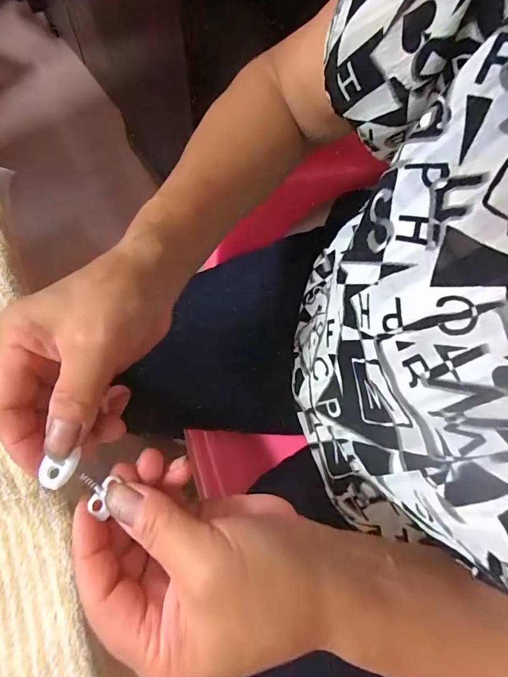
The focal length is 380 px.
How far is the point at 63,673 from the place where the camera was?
0.733 ft

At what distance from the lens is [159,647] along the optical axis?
16.3 centimetres

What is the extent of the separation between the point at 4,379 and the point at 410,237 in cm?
19.5

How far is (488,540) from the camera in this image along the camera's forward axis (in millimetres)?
182

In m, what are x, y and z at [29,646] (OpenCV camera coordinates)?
(-0.132, 0.172, 0.225)

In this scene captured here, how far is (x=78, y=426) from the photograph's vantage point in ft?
0.573

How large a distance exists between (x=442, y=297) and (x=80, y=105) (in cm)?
145.5

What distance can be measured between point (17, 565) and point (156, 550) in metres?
0.132

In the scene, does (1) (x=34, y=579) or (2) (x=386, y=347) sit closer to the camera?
(2) (x=386, y=347)

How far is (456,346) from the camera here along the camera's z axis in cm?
17.7

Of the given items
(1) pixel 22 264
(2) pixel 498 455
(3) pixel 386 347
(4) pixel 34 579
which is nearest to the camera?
(2) pixel 498 455

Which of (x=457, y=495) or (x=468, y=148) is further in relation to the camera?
(x=457, y=495)

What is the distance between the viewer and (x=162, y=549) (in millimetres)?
168

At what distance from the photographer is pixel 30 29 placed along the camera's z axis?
3.678 feet

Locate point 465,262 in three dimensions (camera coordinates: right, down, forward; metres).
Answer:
(0.083, -0.034, 0.170)

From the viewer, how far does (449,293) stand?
0.572ft

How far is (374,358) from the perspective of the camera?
0.209 m

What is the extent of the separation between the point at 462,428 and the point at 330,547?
0.081 meters

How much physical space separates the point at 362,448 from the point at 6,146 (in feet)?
4.817

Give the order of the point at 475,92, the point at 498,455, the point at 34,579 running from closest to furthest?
1. the point at 475,92
2. the point at 498,455
3. the point at 34,579

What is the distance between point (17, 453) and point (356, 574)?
0.165 meters

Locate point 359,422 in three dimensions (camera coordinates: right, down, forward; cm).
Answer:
(5.5, 4.3, 23.9)
